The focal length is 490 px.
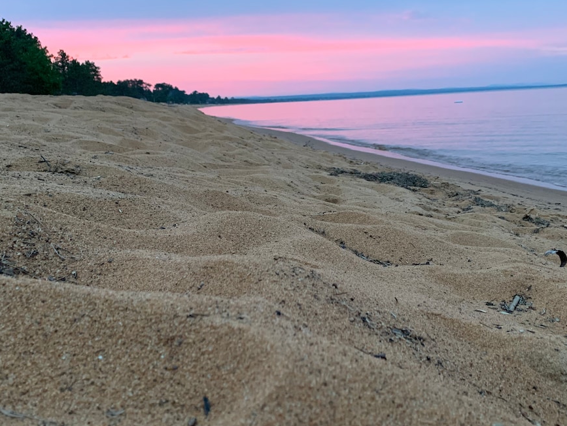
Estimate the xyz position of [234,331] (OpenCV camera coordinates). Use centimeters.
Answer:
(-13, 32, 132)

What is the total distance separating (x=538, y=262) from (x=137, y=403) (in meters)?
2.48

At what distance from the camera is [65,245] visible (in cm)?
198

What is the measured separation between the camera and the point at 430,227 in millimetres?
3454

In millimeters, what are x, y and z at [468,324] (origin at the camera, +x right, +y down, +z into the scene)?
(724, 434, 1861)

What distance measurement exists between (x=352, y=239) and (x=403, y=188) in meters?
3.46

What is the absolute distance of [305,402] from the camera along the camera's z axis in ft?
3.65

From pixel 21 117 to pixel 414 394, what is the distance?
554 cm

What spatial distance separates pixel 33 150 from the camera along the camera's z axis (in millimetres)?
3770

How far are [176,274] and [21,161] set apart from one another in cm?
205

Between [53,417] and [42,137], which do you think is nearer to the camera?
[53,417]

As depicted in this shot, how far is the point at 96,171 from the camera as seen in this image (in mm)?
3298

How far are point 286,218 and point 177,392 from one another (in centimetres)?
182

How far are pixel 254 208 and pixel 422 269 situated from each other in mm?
1145

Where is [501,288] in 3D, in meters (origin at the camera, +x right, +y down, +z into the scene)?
(1.07, 0.37, 2.33)

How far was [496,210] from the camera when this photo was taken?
5196 mm

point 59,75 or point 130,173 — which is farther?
point 59,75

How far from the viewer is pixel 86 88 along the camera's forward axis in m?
24.0

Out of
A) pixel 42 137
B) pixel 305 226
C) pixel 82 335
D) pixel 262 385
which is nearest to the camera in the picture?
pixel 262 385

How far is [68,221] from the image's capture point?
7.21ft

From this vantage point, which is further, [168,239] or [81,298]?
[168,239]

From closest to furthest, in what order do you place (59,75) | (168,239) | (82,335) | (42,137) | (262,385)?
(262,385)
(82,335)
(168,239)
(42,137)
(59,75)

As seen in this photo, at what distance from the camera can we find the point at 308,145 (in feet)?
41.4
